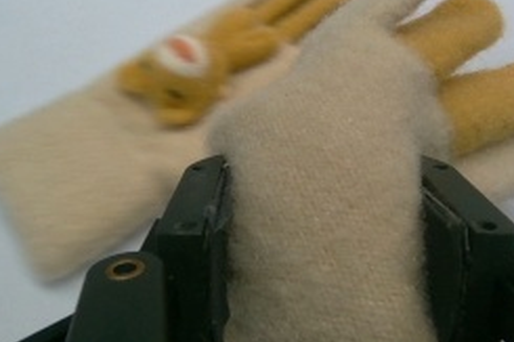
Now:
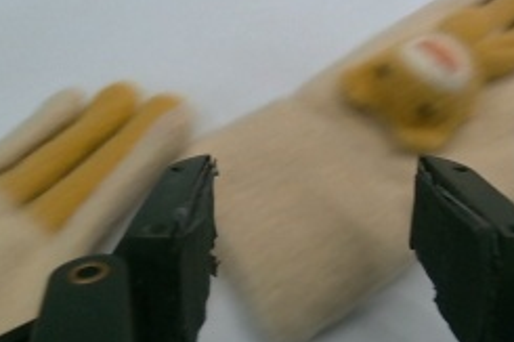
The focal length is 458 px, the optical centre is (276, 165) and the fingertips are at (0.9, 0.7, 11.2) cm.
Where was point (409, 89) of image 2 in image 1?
[162, 79]
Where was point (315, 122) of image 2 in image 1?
[97, 109]
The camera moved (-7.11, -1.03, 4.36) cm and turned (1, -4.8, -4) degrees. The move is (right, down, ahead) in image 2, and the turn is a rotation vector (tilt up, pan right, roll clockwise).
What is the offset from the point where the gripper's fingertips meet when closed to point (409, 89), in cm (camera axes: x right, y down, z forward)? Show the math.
In image 1: (162, 79)
Lens distortion: small
Corrected for the turn = (162, 79) rotated by (-1, 4.8, 4) degrees = (208, 82)
Shift in x = 208 - 409 = -201 px
Pixels from centre = 208 - 276 = -68 px
Depth = (focal length × move right - pixels from centre × move ahead) / shift = (458 × (-7.11) - (-68) × 4.36) / (-201) = (-3256.38 - (-296.48)) / (-201) = -2959.9 / (-201) = 14.7 cm
Right of the camera = (x - centre x) × depth / focal length = (409 - 276) × 14.7 / 458 = 4.3 cm
Down from the camera = (y - centre y) × depth / focal length = (89 - 165) × 14.7 / 458 = -2.4 cm
Offset = (right, down, depth) - fingertips = (4.3, -2.4, 14.7) - (0.9, 0.7, 11.2) = (3.4, -3.1, 3.5) cm
Between the fingers? no
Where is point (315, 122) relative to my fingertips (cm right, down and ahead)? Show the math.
In image 1: (97, 109)
Lens distortion: small
Corrected for the turn = (97, 109) rotated by (-1, 4.8, 4) degrees = (144, 108)
Shift in x = 144 - 315 = -171 px
Pixels from centre = 144 - 276 = -132 px
Depth = (focal length × move right - pixels from centre × move ahead) / shift = (458 × (-7.11) - (-132) × 4.36) / (-171) = (-3256.38 - (-575.52)) / (-171) = -2680.86 / (-171) = 15.7 cm
Right of the camera = (x - centre x) × depth / focal length = (315 - 276) × 15.7 / 458 = 1.3 cm
Down from the camera = (y - centre y) × depth / focal length = (122 - 165) × 15.7 / 458 = -1.5 cm
Offset = (right, down, depth) - fingertips = (1.3, -1.5, 15.7) - (0.9, 0.7, 11.2) = (0.4, -2.2, 4.5) cm
Between the fingers? no
